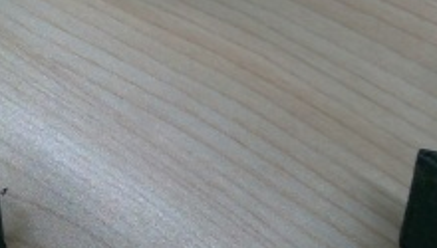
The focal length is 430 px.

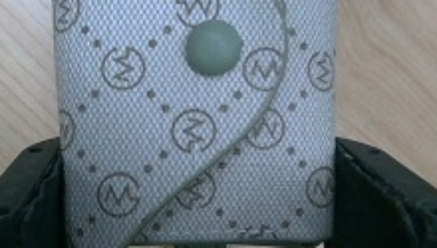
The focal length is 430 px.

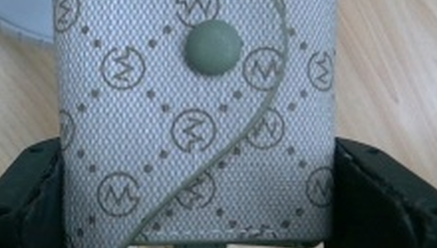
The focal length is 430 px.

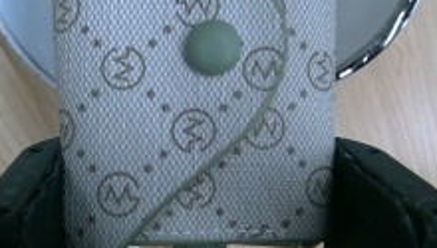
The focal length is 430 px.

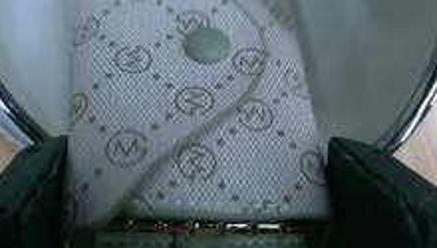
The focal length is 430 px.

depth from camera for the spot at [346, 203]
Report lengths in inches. 3.4 inches.
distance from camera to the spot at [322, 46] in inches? About 5.1 inches.
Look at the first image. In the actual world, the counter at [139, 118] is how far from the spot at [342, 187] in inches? Somewhere around 2.1 inches.
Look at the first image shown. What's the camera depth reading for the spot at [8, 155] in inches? Roughly 4.0 inches from the viewpoint.
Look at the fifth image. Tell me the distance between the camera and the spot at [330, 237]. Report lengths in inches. Estimated at 3.6 inches.
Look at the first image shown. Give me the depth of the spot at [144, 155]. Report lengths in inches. 4.1 inches.
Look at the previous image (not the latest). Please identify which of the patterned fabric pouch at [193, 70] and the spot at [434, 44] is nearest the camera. the patterned fabric pouch at [193, 70]
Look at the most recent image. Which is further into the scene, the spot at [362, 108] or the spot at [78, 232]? That would be the spot at [362, 108].
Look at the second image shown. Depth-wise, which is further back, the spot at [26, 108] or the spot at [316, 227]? That would be the spot at [26, 108].
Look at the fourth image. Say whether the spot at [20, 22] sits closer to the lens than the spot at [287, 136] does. No
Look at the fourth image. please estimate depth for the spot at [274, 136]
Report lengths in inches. I'd estimate 3.3 inches.
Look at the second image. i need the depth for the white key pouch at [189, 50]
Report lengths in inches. Roughly 3.0 inches from the viewpoint.
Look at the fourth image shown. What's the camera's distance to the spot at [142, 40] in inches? About 3.1 inches.
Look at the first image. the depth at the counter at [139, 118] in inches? About 4.3 inches.
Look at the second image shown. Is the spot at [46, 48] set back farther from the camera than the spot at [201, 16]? Yes
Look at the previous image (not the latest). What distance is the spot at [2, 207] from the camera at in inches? Looks like 2.5 inches.
